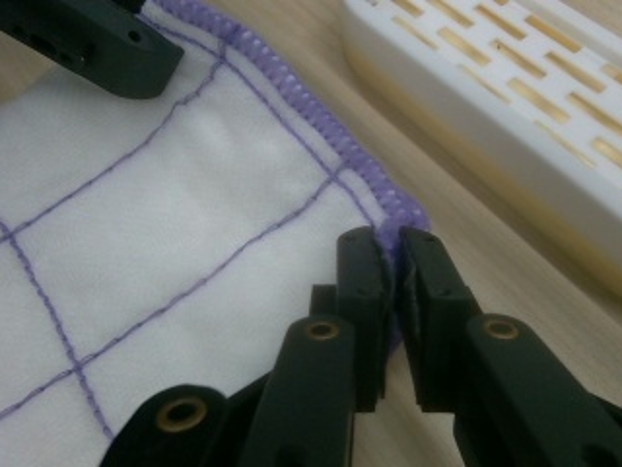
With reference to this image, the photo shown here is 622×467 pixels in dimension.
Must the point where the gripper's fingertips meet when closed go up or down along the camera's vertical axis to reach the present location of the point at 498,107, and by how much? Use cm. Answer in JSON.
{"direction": "up", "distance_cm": 4.1}

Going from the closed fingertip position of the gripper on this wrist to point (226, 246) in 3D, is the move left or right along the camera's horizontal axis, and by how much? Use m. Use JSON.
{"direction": "left", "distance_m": 0.038}

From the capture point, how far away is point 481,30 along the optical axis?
141mm

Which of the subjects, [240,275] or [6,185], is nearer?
[240,275]

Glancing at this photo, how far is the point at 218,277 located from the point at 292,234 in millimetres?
20

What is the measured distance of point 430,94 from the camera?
0.125 meters

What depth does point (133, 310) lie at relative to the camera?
10.0 centimetres

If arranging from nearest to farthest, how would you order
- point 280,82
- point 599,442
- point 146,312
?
point 599,442 → point 146,312 → point 280,82

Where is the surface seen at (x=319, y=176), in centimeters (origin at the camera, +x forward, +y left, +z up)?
(10.9, -0.2, 1.5)

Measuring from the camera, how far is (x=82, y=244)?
11.1 cm

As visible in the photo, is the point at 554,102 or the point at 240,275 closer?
the point at 240,275

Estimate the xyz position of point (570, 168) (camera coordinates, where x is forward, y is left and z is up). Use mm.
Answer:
(102, -66, 17)

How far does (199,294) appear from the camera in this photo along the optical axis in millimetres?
100

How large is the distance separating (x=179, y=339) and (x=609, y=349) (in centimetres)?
10.9

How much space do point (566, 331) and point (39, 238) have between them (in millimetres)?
141

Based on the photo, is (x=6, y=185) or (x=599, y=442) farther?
(x=6, y=185)

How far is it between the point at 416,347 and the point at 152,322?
6.0cm

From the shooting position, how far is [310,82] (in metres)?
0.155

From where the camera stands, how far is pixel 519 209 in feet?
0.401

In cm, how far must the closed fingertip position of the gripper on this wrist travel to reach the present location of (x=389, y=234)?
1.6

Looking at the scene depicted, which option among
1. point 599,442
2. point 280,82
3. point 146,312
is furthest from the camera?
point 280,82

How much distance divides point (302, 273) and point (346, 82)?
0.085 metres

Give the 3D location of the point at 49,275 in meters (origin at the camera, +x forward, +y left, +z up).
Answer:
(0.106, 0.062, -0.010)

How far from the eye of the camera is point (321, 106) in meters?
0.123

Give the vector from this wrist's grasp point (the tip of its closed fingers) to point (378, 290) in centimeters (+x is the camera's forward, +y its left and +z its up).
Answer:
(-3.6, 0.6, -0.4)

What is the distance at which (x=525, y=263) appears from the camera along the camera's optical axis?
0.118 meters

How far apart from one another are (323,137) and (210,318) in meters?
0.053
